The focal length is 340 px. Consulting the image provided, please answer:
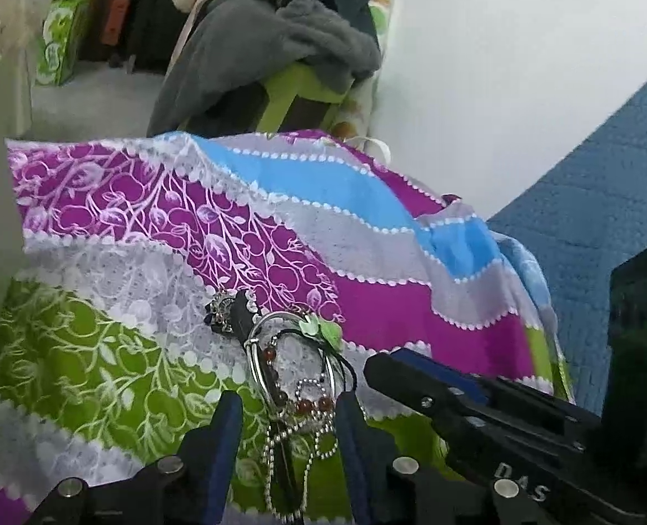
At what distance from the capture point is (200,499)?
6.0 cm

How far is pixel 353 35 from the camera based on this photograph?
515 mm

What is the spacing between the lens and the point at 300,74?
0.55 metres

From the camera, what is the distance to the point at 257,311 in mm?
185

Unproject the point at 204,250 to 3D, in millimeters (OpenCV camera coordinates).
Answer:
(-71, -8, 196)

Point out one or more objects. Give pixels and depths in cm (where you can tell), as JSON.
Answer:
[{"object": "blue quilted cover", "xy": [631, 183]}, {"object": "patterned cloth", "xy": [164, 227], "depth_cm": 18.4}]

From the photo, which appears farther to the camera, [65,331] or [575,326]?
[575,326]

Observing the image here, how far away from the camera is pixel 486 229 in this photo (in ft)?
1.14

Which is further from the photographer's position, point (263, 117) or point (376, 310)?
point (263, 117)

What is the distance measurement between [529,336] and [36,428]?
0.36 m

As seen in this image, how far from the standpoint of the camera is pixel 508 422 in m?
0.10

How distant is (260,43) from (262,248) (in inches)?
18.14

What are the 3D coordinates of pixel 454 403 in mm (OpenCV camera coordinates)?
(54, 54, 122)

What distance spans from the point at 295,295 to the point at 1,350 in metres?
0.17

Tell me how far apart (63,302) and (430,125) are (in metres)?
0.66

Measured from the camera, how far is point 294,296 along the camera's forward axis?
217 millimetres

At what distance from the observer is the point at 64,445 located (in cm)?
8.7

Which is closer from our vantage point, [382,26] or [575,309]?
[575,309]
